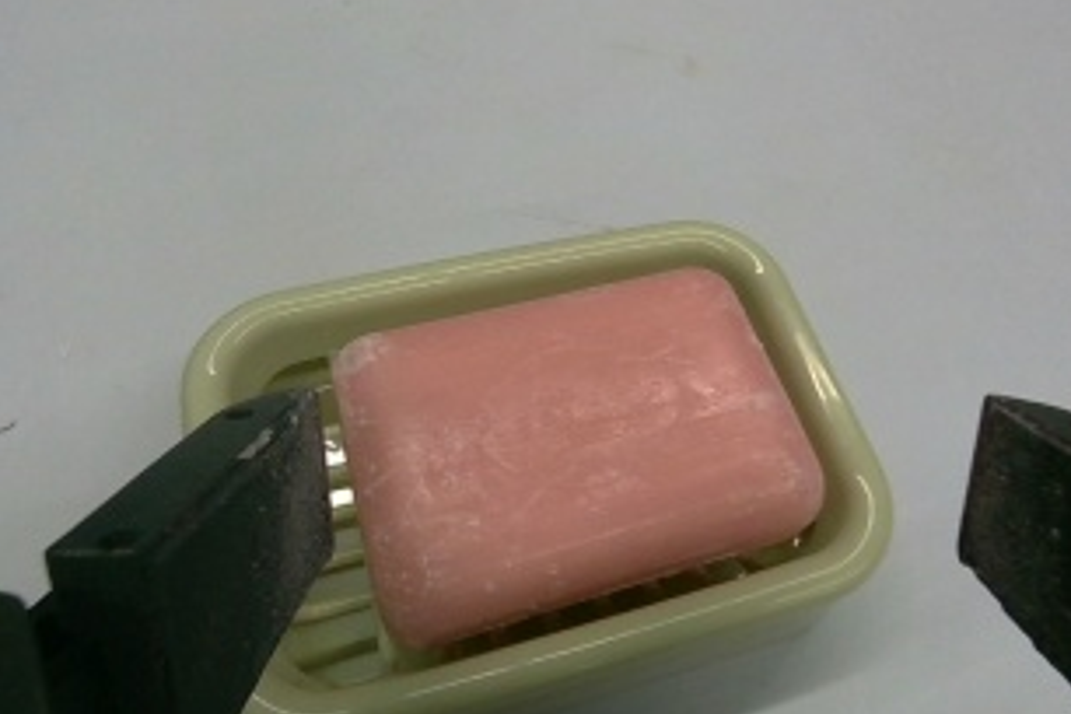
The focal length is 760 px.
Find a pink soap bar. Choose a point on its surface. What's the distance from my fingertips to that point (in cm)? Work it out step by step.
Where the fingertips would meet: at (635, 435), depth ≈ 11.4 cm
Pink soap bar: at (582, 460), depth ≈ 12.3 cm
Forward = object depth - fingertip depth = 12.3 - 11.4 = 0.9 cm
Right of the fingertips ≈ -0.8 cm
Down from the fingertips ≈ 0.5 cm
Straight-line distance = sqrt(forward^2 + right^2 + down^2) = sqrt(0.9^2 + (-0.8)^2 + 0.5^2) = 1.3 cm
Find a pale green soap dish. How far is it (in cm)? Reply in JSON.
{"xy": [351, 705], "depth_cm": 11.5}
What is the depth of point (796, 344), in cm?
15.4
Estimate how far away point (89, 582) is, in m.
0.06
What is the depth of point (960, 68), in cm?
24.9
